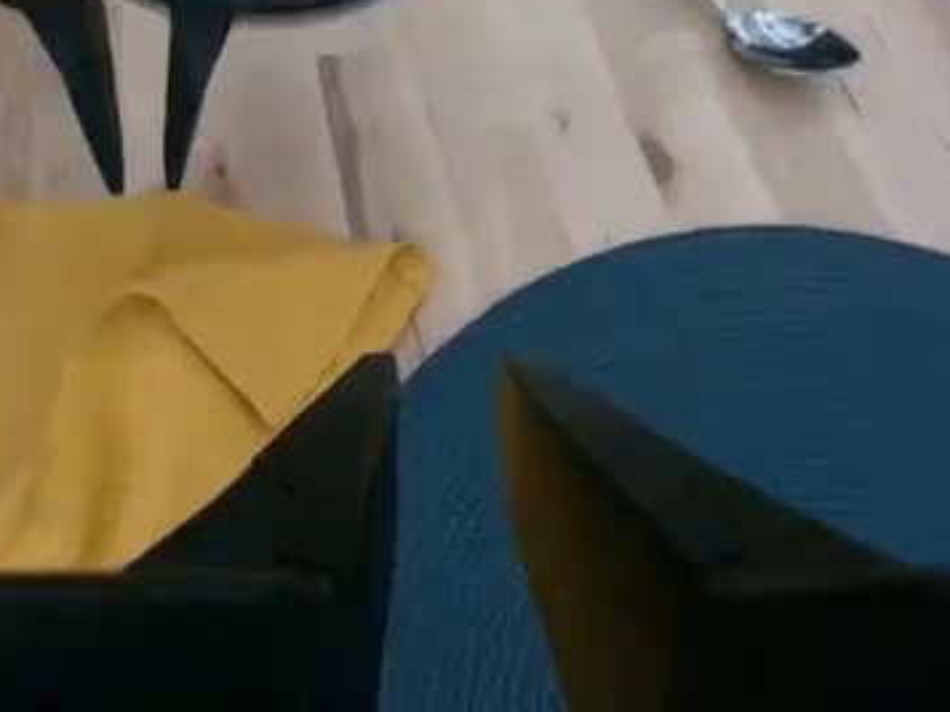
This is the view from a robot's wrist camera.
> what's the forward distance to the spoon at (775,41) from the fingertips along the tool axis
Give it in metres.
0.299 metres
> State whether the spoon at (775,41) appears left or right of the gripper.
Right
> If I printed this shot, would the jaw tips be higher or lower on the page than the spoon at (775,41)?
Lower
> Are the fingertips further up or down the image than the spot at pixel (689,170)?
Down
